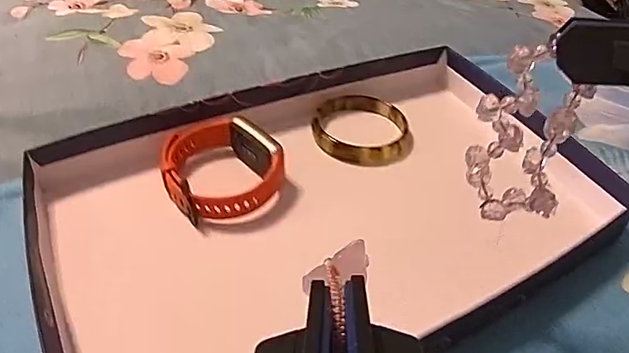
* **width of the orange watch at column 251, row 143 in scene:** 7 cm
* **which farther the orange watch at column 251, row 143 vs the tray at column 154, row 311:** The orange watch
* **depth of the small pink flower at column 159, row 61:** 49 cm
